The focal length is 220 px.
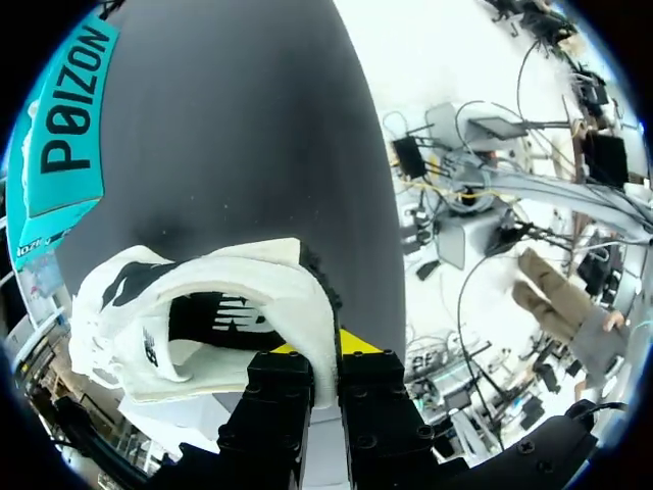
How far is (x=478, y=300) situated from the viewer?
54.45 inches

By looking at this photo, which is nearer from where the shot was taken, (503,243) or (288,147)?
(288,147)

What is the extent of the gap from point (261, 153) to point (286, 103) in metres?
0.067

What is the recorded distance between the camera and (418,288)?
4.034 ft

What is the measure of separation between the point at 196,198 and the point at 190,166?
4.0 centimetres

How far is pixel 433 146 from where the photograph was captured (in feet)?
2.672

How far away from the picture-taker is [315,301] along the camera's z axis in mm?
103

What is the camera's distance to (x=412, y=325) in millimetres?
1319

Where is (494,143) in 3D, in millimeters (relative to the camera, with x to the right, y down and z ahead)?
(790, -506, 691)

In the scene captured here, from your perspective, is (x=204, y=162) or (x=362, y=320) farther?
(x=362, y=320)

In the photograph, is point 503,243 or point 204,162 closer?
point 204,162

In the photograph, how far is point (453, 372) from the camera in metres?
1.373

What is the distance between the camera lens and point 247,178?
222 mm

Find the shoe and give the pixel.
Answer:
(225, 317)

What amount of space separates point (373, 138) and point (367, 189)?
0.211 feet

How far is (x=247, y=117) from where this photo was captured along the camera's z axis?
0.200 metres

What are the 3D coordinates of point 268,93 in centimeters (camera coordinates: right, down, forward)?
(-6.7, -18.2, 19.4)

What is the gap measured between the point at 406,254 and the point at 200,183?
92.0cm
